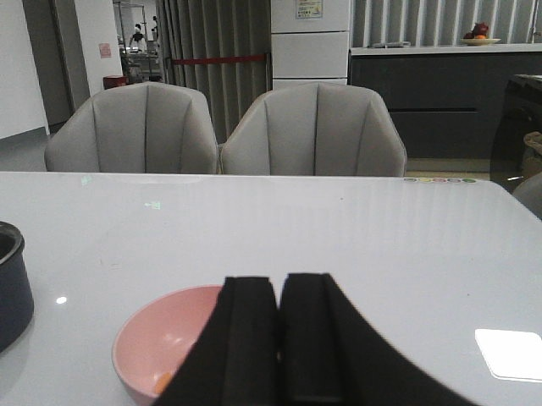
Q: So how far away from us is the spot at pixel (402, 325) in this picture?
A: 418mm, roughly.
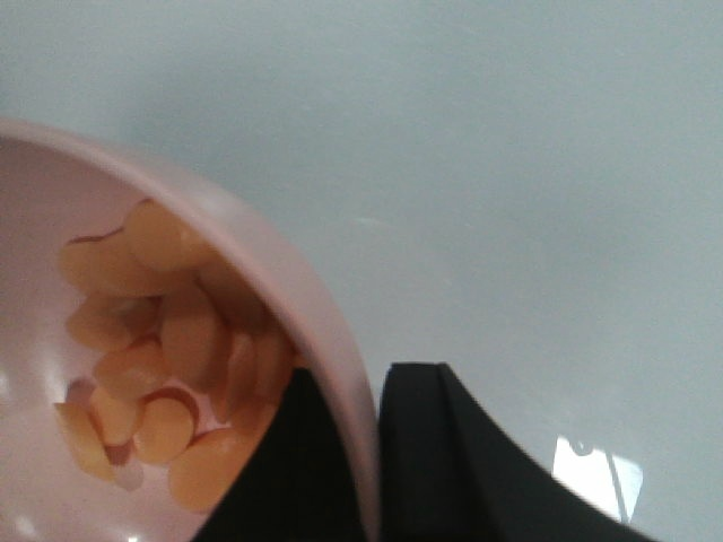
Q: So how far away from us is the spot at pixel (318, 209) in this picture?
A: 217mm, roughly.
